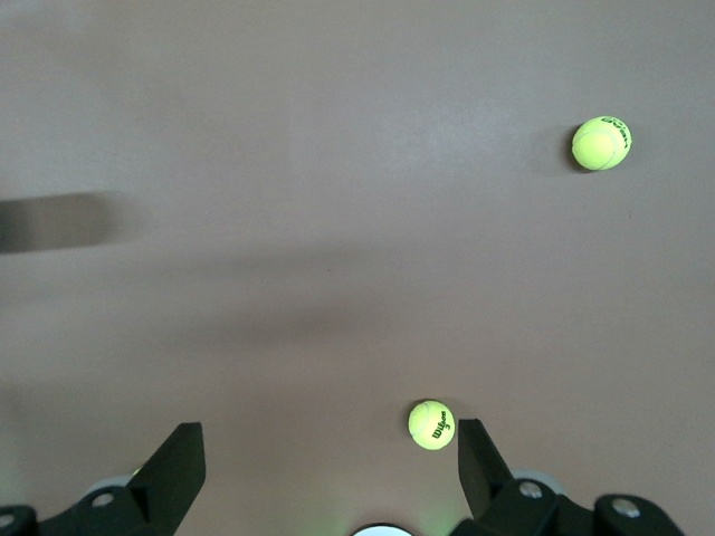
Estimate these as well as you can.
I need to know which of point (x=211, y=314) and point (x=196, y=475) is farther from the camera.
point (x=211, y=314)
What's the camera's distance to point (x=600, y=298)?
24.5 in
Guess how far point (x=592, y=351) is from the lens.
25.1 in
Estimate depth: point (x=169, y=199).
24.6 in
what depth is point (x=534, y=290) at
24.6 in
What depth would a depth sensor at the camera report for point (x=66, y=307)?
26.3 in
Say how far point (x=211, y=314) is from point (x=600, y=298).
22.7 in
